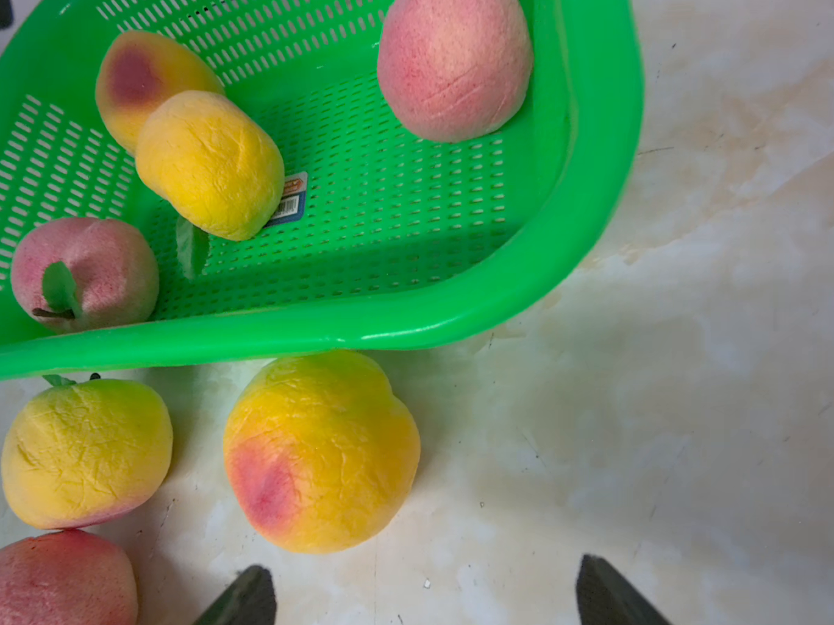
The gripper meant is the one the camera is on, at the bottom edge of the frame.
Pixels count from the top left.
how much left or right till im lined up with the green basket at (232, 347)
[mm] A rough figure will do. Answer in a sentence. To line the gripper up with the green basket at (232, 347), it needs to move 63 millimeters to the left.
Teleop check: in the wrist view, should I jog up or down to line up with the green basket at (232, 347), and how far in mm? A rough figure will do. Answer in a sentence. The up/down move of the end effector in its own frame that lines it up with the green basket at (232, 347) is 30 millimeters up.
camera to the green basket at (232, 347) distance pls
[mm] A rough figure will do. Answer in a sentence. Seen from the camera, the green basket at (232, 347) lies at a depth of 133 millimeters.
